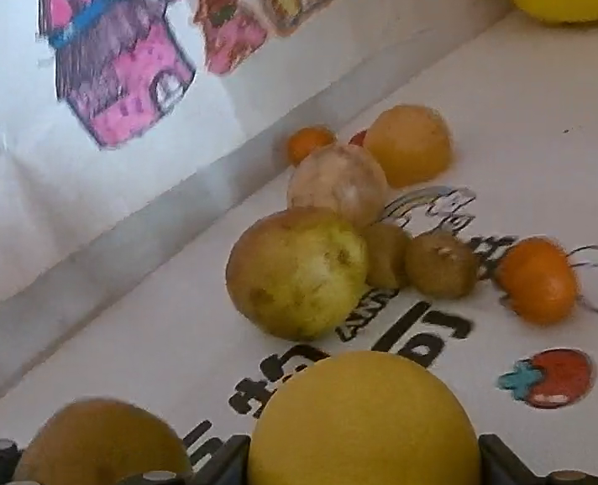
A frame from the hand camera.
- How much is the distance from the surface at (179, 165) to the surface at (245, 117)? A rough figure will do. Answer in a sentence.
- distance from the surface at (179, 165) to the surface at (245, 117) is roughly 54 mm
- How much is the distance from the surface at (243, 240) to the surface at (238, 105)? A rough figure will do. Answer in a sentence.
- distance from the surface at (243, 240) to the surface at (238, 105) is roughly 162 mm
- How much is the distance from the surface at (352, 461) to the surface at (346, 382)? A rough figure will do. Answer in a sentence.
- distance from the surface at (352, 461) to the surface at (346, 382) is roughly 17 mm
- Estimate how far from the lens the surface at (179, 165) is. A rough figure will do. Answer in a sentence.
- The z-distance from the camera to the surface at (179, 165) is 376 mm.
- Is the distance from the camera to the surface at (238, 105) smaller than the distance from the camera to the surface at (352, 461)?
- no
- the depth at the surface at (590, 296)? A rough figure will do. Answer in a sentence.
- Along the camera's viewing axis, the surface at (590, 296) is 211 mm out.
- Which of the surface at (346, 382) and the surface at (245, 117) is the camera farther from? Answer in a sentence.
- When the surface at (346, 382) and the surface at (245, 117) are compared by camera distance, the farther is the surface at (245, 117).
